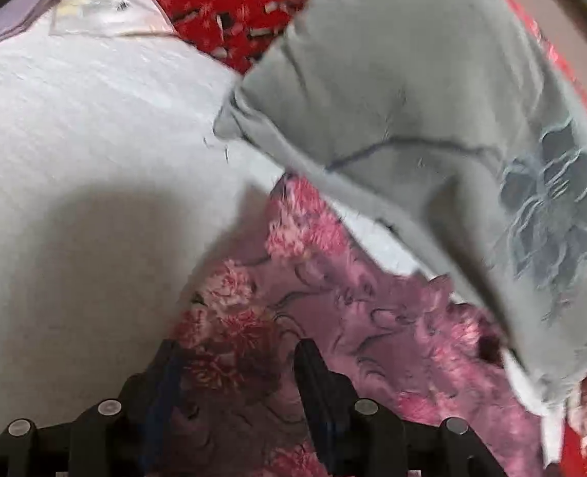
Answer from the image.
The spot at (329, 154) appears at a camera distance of 9.1 in.
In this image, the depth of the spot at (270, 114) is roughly 8.8 in.
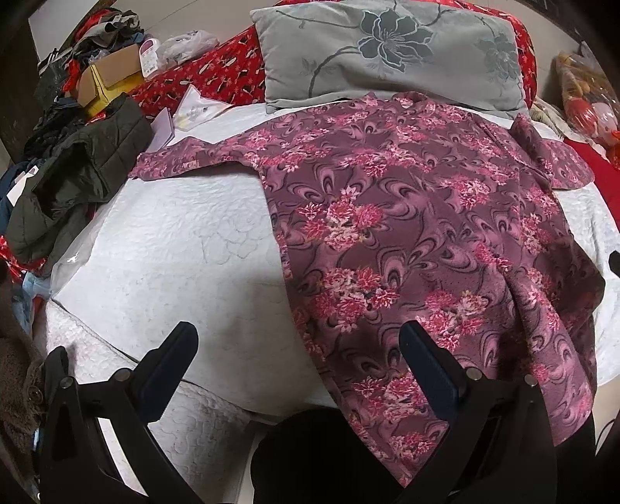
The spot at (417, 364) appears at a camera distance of 3.3 in.
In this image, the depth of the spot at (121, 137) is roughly 14.7 in.
